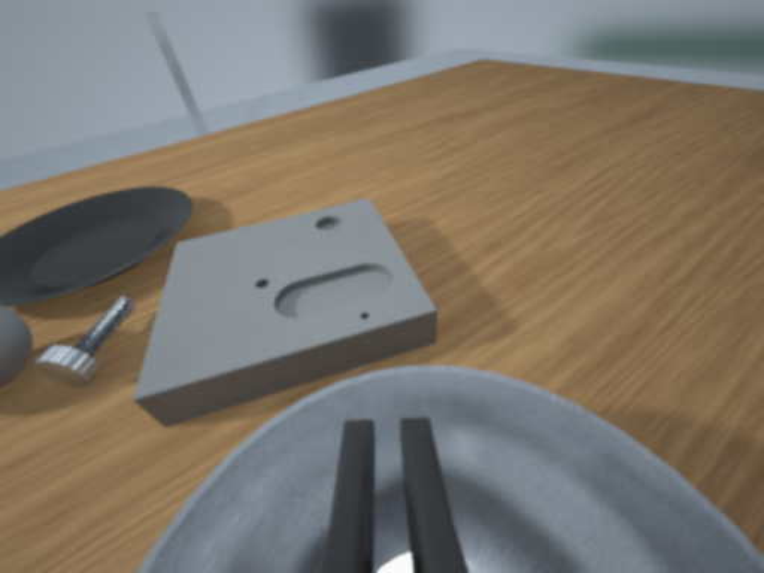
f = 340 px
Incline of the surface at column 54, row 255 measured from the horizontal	1°
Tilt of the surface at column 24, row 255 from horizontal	23°
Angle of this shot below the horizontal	42°
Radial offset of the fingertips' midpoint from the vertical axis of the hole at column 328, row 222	0.193 meters
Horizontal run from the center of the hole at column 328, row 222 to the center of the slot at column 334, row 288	0.079 meters
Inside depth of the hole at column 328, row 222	0.007 meters
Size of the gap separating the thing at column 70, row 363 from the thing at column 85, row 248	0.030 meters
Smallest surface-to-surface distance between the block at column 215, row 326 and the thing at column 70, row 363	0.030 meters
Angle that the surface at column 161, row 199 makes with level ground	25°
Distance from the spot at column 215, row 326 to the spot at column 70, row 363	0.084 meters
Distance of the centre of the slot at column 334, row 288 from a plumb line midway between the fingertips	0.115 meters
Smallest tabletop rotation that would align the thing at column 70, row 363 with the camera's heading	11°
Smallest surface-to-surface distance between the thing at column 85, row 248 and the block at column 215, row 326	0.024 meters
